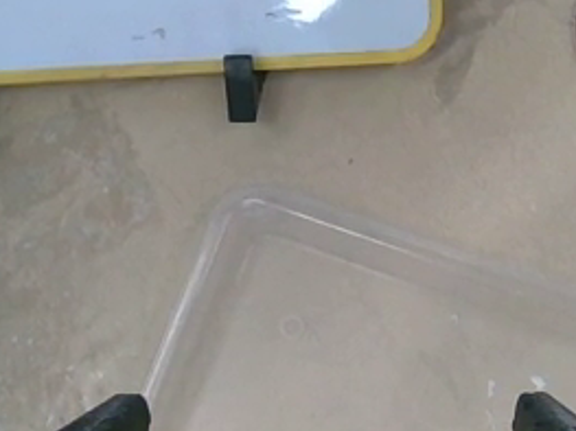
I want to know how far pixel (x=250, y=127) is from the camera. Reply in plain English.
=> I'd estimate 0.429m.
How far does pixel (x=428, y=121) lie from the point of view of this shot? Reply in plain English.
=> Its depth is about 0.413m.
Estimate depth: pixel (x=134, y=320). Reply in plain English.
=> I'd estimate 0.417m.
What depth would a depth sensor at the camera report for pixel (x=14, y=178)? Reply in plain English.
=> It's roughly 0.445m from the lens.
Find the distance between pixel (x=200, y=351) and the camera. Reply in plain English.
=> Estimated at 0.407m.
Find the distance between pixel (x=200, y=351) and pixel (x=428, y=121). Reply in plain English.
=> Best guess: 0.155m.
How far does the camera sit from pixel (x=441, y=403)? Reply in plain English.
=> Around 0.382m.
